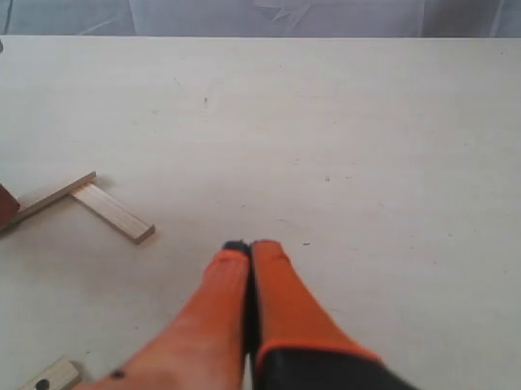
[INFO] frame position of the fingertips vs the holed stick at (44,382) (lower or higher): higher
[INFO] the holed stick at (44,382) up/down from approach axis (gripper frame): down by 14.7 cm
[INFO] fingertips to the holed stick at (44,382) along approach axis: 10.9 cm
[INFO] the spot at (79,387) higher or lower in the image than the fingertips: lower
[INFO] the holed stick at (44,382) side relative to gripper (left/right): left
